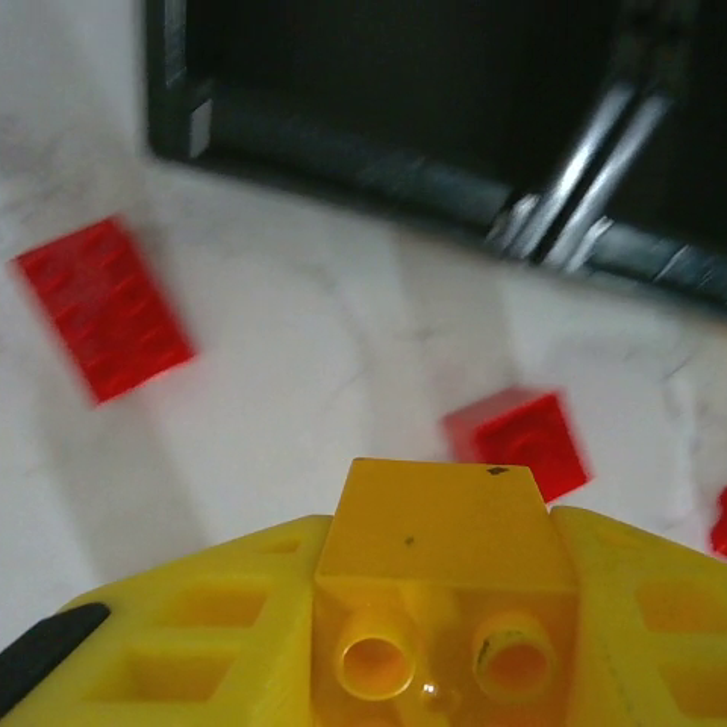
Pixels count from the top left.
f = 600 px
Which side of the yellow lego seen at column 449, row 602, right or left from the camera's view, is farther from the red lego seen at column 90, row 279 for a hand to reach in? right
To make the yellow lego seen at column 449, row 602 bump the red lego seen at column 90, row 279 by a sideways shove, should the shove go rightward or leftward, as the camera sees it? leftward
